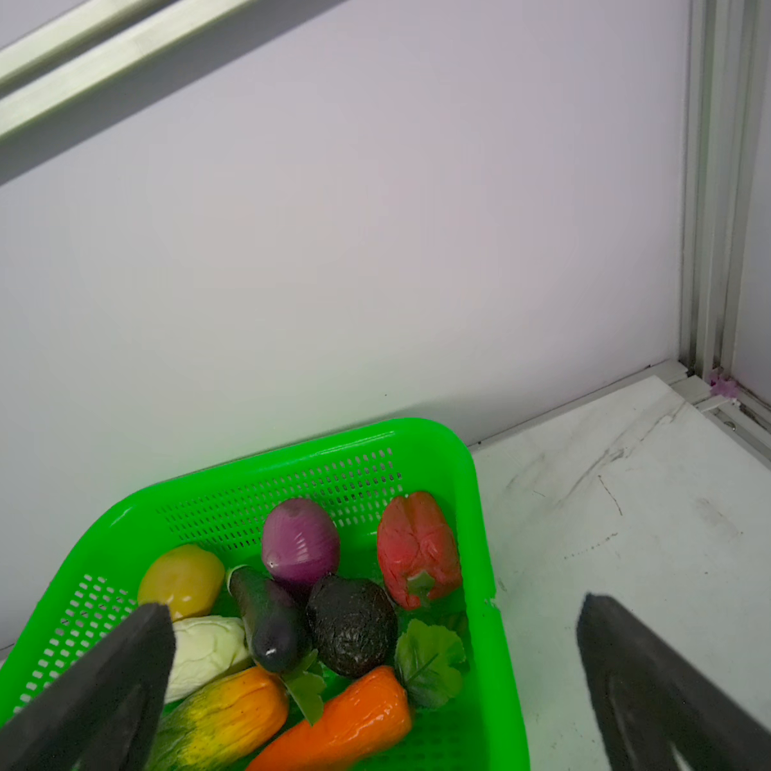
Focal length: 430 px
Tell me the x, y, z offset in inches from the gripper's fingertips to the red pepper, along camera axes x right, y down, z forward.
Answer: (1.4, 2.8, 8.5)
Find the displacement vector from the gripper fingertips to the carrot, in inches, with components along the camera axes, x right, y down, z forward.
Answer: (-0.1, 6.0, 6.7)
